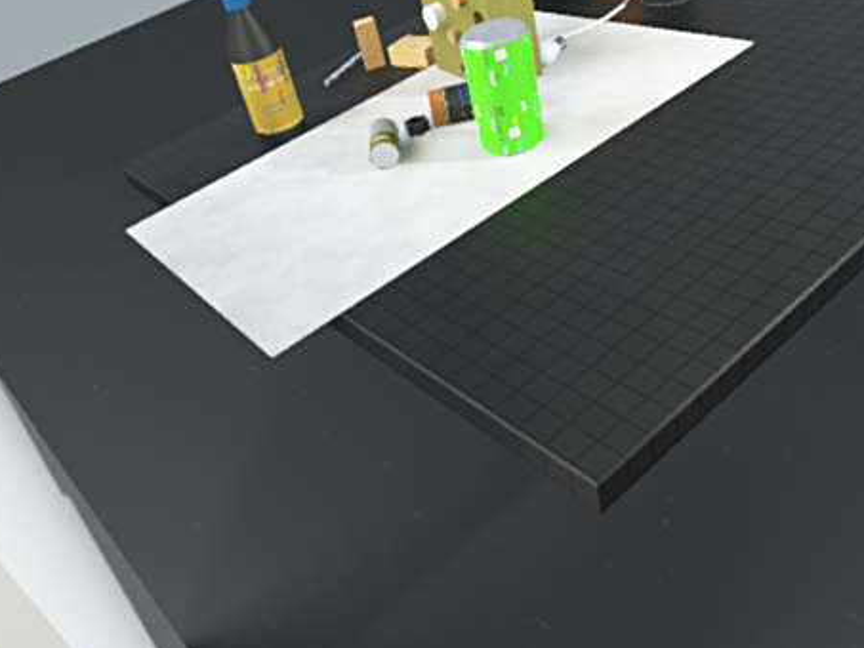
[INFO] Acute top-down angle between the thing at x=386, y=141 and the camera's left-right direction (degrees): 87°
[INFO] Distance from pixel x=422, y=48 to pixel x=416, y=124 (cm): 20.6 cm
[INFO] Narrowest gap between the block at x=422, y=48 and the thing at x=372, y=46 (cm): 1.0 cm
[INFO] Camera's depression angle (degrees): 38°
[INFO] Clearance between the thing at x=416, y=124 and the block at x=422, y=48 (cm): 17.3 cm
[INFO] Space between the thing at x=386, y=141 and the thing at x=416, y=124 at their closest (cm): 1.1 cm
